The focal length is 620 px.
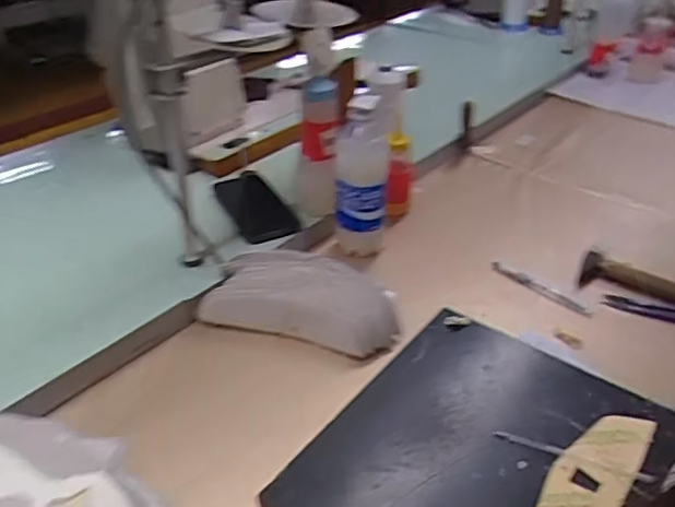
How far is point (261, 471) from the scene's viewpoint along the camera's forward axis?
0.548 m

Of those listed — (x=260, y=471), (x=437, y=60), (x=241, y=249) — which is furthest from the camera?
(x=437, y=60)

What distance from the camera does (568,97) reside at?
1253 mm

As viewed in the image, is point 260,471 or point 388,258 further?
point 388,258

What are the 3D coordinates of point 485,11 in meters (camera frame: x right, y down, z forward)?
(0.380, -0.621, 1.594)

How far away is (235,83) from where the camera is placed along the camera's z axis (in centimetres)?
105.4

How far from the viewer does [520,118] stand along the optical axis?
1.168 metres

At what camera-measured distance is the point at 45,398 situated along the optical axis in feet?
1.937

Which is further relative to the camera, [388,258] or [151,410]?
[388,258]

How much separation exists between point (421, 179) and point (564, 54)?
2.132 feet

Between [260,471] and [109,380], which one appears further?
[109,380]

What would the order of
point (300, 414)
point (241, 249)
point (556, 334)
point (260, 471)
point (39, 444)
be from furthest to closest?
point (241, 249) > point (556, 334) > point (300, 414) > point (260, 471) > point (39, 444)

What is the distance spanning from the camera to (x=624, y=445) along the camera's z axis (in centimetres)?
53.7

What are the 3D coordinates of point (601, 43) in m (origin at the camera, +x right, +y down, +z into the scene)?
(0.576, -0.459, 1.355)

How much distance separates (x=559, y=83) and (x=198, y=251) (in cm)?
90.1

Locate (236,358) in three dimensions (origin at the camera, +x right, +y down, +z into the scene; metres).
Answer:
(-0.109, 0.113, 0.667)

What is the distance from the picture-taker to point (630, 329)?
703mm

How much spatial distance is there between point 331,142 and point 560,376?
0.391m

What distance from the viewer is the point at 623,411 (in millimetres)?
570

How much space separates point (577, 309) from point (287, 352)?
0.341 m

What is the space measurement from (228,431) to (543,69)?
120.1 centimetres

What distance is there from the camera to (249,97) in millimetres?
1136

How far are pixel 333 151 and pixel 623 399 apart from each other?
0.436m
